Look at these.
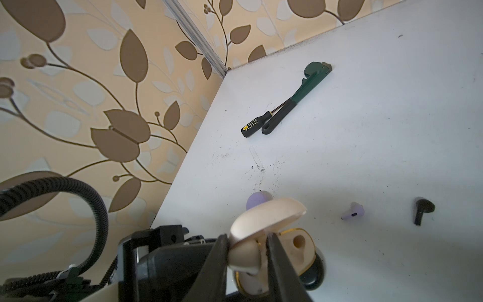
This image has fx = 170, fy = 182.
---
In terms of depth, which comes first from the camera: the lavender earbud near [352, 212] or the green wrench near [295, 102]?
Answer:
lavender earbud
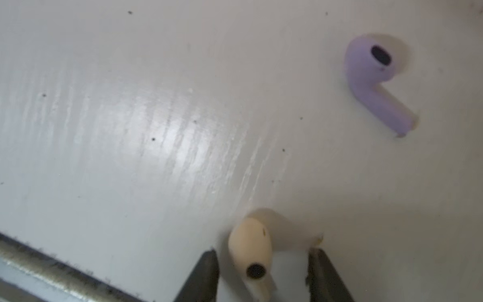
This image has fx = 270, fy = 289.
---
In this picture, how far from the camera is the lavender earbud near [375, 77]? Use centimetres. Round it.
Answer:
7
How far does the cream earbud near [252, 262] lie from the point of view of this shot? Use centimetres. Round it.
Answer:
9
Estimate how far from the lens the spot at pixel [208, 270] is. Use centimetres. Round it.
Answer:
9
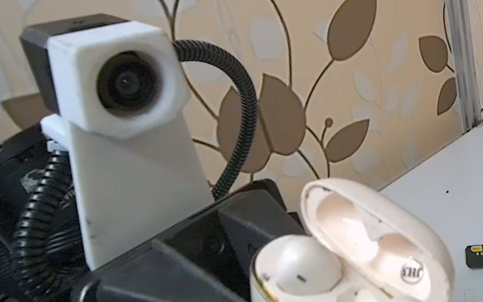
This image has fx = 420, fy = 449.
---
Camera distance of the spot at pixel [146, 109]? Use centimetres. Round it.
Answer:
17
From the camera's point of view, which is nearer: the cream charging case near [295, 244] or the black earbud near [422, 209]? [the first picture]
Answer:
cream charging case
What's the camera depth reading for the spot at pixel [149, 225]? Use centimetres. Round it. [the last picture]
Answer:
20
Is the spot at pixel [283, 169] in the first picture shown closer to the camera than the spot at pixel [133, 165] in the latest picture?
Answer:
No.
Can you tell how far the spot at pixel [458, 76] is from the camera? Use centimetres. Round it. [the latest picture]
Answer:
85
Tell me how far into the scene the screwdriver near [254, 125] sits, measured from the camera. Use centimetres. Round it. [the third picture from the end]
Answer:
45
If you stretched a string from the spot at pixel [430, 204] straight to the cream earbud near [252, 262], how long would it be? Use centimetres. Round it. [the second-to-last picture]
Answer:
6
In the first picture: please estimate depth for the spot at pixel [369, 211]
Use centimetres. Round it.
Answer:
25
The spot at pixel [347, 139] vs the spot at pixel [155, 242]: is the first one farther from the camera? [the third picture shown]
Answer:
Yes.
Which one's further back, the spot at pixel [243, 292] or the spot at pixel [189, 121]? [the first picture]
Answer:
spot at pixel [189, 121]
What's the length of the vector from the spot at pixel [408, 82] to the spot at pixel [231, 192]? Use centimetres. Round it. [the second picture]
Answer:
7
